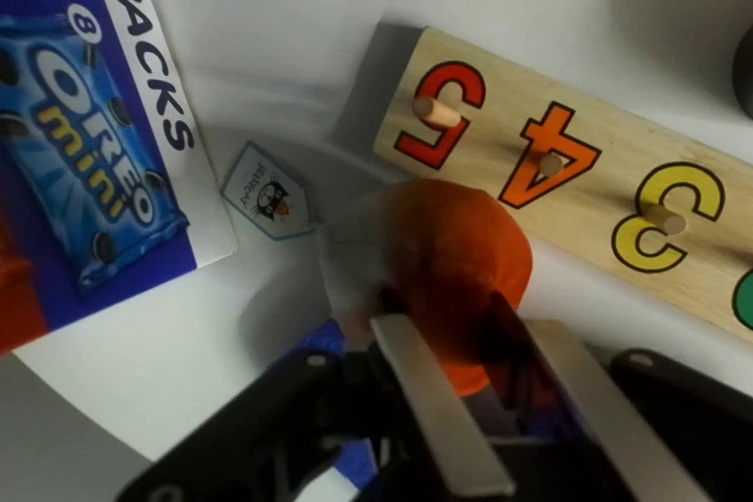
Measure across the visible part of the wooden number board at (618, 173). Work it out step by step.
True span: about 5.5 cm
Endpoints: (577, 257), (645, 120)
Span in the image = sqrt((645 - 577)^2 + (257 - 120)^2) = 153 px
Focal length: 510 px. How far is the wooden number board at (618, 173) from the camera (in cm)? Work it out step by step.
Distance = focal length * true span / span in the image = 510 * 5.5 / 153 = 18.3 cm
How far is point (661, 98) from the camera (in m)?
0.186
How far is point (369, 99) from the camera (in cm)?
22.3
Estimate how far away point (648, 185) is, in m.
0.187
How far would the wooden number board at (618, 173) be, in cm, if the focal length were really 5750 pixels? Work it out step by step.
Distance = focal length * true span / span in the image = 5750 * 5.5 / 153 = 206.7 cm
